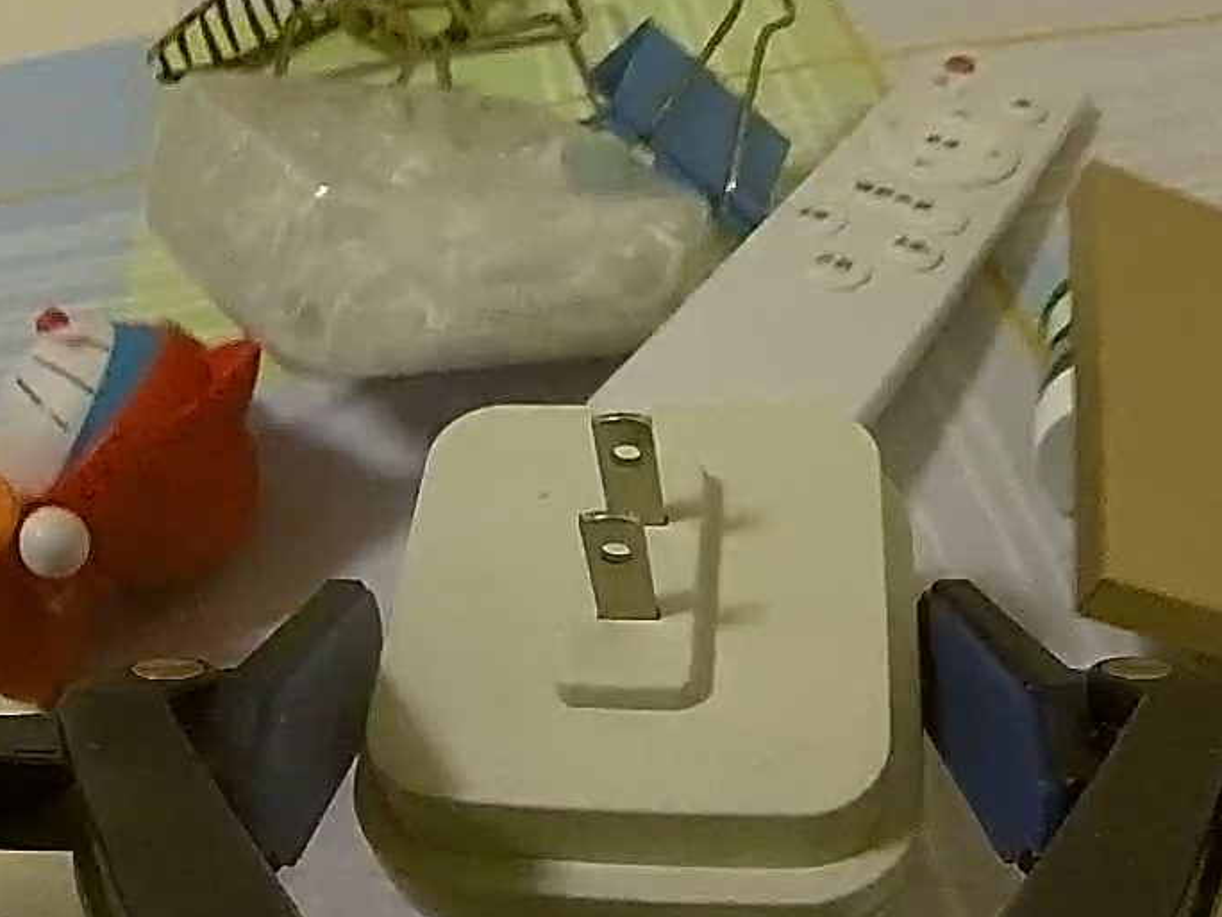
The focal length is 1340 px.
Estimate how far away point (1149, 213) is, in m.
0.215
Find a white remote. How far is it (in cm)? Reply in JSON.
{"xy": [835, 295], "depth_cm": 22.6}
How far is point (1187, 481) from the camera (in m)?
0.176
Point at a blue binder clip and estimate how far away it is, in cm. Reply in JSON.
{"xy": [656, 93], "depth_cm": 25.0}
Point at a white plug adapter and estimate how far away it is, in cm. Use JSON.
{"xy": [647, 699], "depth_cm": 11.5}
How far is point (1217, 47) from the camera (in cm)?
30.6
